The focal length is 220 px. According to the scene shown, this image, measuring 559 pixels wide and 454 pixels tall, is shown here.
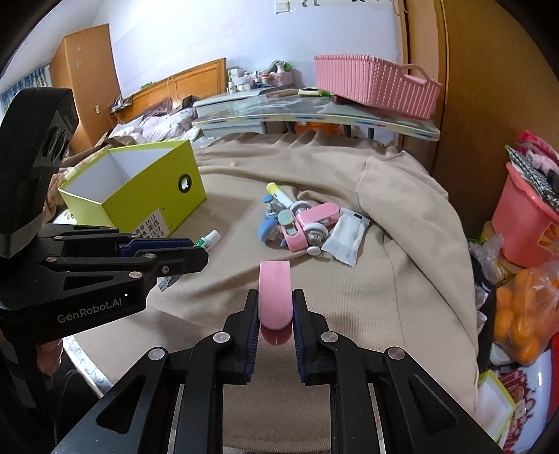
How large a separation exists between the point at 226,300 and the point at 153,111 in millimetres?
1915

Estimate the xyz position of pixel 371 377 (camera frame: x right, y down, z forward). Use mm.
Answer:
(34, 50, 62)

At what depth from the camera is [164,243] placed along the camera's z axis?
143mm

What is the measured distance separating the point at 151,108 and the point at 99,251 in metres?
1.93

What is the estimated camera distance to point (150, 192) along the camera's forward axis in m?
0.21

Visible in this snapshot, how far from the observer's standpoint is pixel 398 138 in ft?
2.56

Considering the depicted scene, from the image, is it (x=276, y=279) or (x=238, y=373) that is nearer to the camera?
(x=238, y=373)

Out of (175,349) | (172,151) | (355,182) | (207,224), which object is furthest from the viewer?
(355,182)

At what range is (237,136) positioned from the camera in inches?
19.58

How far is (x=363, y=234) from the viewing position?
21.7cm

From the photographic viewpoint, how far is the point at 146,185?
0.20 metres

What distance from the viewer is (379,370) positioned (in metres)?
0.06

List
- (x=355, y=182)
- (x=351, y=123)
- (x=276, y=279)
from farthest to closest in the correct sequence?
(x=351, y=123), (x=355, y=182), (x=276, y=279)

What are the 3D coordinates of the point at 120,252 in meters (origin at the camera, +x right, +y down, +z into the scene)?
(-0.113, 0.009, 0.123)

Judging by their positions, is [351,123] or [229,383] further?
[351,123]

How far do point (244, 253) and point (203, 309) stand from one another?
7.2 cm

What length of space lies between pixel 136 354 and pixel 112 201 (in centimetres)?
14.6

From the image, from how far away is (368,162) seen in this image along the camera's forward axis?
29.9 cm

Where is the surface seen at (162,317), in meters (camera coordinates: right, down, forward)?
(-0.107, 0.071, 0.169)

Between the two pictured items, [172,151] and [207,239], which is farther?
[172,151]

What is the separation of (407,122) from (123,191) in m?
0.47

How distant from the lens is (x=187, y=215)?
27.8 centimetres

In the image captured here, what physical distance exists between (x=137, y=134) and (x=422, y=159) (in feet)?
4.48
